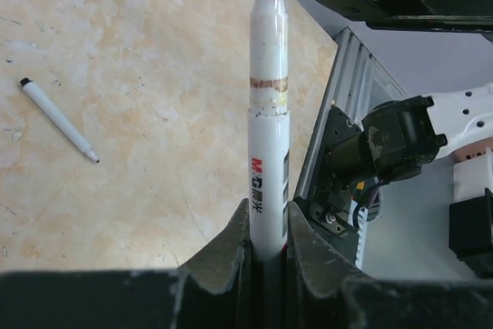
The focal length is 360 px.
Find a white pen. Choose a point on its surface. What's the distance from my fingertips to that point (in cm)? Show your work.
Where the fingertips would meet: at (271, 210), depth ≈ 14.9 cm
White pen: at (31, 88), depth ≈ 27.6 cm
Ahead = object depth - fingertip depth = 27.6 - 14.9 = 12.7 cm
Right of the fingertips ≈ -18.8 cm
Down from the fingertips ≈ -7.9 cm
Distance = √(ahead² + right² + down²) = √(12.7² + (-18.8)² + (-7.9)²) = 24.0 cm
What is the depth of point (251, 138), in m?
0.083
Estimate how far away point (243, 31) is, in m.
0.478
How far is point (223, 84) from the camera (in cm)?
42.4
